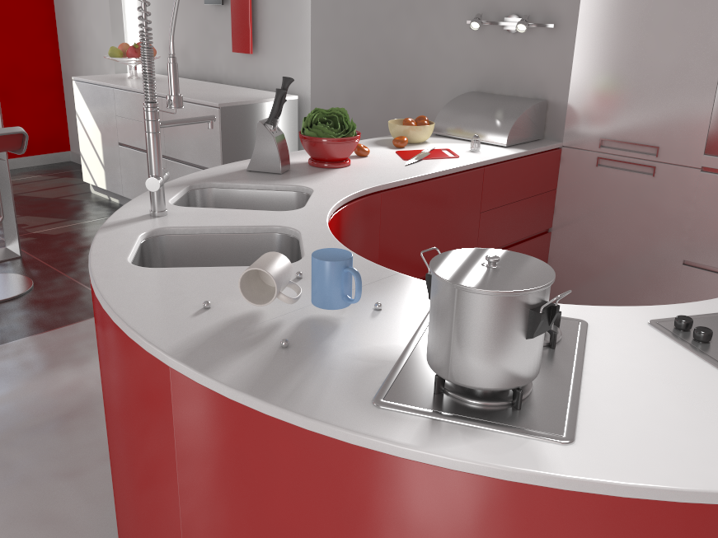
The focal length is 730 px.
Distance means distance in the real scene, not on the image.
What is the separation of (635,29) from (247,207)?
1.73 metres

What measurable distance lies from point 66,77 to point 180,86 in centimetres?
207

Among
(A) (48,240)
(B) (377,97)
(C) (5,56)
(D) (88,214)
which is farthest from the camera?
(C) (5,56)

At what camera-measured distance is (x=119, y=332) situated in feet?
4.60

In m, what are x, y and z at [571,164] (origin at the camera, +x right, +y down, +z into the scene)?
(0.94, -0.46, 3.26)

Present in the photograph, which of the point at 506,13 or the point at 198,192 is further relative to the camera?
the point at 506,13

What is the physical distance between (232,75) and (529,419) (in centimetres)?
447

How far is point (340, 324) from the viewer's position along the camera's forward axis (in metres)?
1.39

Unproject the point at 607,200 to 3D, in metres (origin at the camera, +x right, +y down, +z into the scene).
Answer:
(1.08, -0.30, 3.19)

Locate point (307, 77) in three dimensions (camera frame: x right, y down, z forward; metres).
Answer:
(-0.33, -1.21, 4.60)

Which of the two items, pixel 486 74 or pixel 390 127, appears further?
pixel 486 74

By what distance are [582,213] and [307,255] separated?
1908 millimetres

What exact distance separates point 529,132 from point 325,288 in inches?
82.6

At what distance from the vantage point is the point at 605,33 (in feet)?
9.92

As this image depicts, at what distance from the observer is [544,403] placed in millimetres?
1130

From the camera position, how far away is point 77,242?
452 cm

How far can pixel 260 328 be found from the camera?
4.48 feet

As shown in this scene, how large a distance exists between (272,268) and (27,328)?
7.87 feet

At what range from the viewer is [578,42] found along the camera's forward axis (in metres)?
3.11

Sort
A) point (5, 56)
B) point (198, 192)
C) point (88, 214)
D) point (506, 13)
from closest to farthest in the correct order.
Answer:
point (198, 192), point (506, 13), point (88, 214), point (5, 56)

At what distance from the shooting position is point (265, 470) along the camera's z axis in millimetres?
1160

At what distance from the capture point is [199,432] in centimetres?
124

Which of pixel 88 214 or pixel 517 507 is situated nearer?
pixel 517 507
